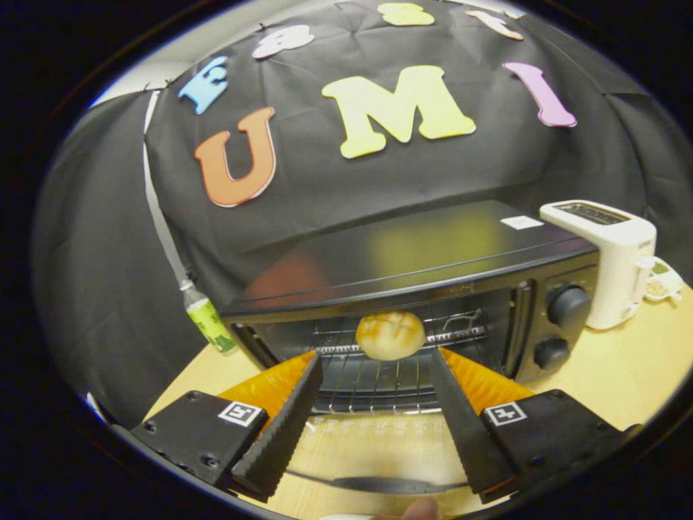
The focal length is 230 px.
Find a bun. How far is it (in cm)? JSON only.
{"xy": [390, 334], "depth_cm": 21.2}
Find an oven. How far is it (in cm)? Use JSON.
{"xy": [416, 282], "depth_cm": 13.7}
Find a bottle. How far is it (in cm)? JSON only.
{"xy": [206, 318], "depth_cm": 35.4}
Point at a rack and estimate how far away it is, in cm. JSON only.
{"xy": [372, 379], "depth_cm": 25.0}
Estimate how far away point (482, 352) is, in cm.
23.7
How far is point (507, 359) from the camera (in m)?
0.163
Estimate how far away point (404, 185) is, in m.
0.543
